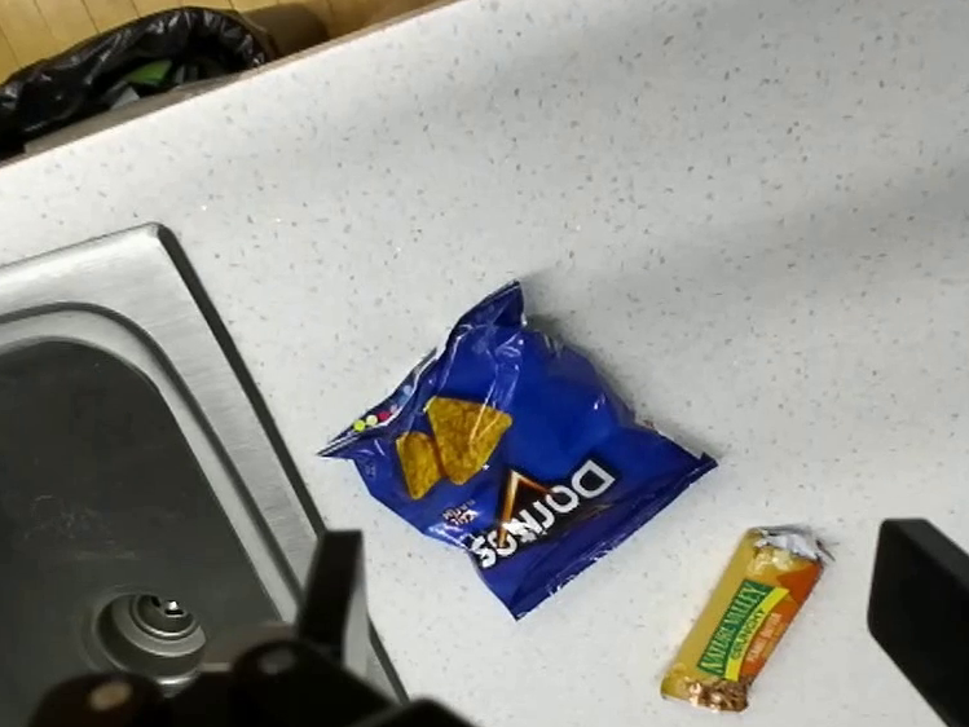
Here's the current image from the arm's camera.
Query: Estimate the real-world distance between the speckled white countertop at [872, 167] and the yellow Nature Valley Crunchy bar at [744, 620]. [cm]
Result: 23.6 cm.
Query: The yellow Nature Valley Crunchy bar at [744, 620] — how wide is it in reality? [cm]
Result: 4.3 cm.
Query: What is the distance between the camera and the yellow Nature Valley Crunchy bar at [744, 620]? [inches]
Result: 19.9 in.
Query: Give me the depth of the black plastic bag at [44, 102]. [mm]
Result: 813 mm.
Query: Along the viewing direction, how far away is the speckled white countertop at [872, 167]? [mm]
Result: 407 mm.
